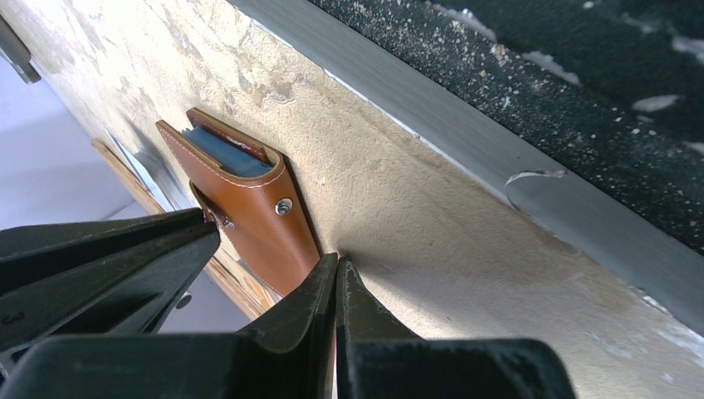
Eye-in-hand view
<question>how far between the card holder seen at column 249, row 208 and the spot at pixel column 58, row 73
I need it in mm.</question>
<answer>419 millimetres.</answer>
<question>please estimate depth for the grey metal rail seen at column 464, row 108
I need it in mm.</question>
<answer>82 millimetres.</answer>
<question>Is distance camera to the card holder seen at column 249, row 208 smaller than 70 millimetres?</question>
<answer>No.</answer>
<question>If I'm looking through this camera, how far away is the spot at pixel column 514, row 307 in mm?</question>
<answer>91 millimetres.</answer>
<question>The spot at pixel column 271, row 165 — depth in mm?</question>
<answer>130 millimetres.</answer>
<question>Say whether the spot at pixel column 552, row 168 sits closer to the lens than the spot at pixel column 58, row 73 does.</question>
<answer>Yes.</answer>
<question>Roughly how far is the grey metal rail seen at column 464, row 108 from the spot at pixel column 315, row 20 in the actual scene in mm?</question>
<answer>45 millimetres.</answer>
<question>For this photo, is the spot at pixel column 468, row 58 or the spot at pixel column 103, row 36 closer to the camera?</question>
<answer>The spot at pixel column 468, row 58.</answer>
